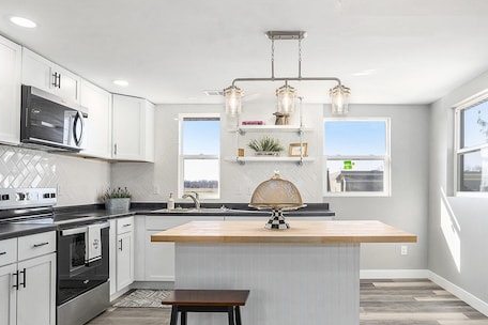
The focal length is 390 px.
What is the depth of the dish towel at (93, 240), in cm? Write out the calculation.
Edge pixels: (93, 224), (94, 260)
Actual size ≈ 33.2 cm
Size in pixels = √((94 - 93)² + (260 - 224)²) = 36 px
Distance = focal length · actual size / size in pixels = 390 · 33.2 / 36 = 359.7 cm
